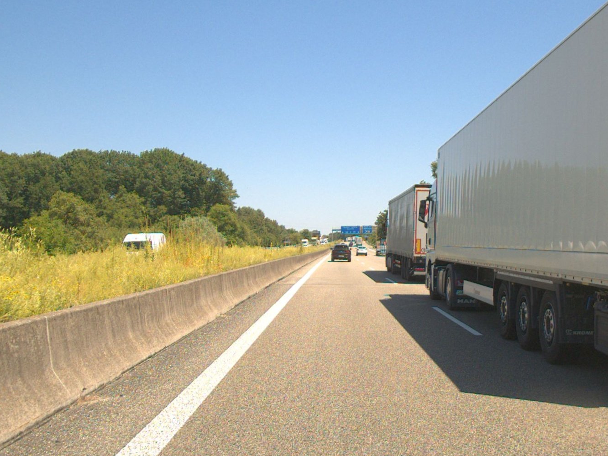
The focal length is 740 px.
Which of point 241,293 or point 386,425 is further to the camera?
point 241,293

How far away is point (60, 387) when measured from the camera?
6.91m

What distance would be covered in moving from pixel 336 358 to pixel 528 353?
283cm

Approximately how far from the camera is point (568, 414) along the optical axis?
6.61 metres

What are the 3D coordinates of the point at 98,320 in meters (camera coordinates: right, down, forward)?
(-2.31, 0.99, 8.47)

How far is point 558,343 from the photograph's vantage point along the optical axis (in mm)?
9479

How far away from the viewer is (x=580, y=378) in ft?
27.9

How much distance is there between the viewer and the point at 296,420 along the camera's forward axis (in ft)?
21.4

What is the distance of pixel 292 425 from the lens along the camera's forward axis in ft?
20.6

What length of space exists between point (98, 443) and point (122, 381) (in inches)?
103

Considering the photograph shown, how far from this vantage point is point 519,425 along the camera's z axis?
622 cm

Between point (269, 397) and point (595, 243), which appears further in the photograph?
point (595, 243)

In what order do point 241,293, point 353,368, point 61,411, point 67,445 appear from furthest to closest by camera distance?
1. point 241,293
2. point 353,368
3. point 61,411
4. point 67,445

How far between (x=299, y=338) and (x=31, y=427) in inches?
259

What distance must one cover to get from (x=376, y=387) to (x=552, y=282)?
3.21 metres

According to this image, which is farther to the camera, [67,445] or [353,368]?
[353,368]

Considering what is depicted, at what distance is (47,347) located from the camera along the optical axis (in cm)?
694

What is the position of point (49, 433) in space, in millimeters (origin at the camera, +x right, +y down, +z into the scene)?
(-2051, 1586, 6084)

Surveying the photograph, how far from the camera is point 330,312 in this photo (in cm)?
1691

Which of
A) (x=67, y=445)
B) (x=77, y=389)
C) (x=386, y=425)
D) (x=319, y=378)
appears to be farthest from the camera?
(x=319, y=378)

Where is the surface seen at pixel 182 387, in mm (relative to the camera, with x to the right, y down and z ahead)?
(-1301, 1635, 8021)

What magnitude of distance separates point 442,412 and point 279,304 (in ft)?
41.7

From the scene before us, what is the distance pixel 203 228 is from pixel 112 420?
14.6 m
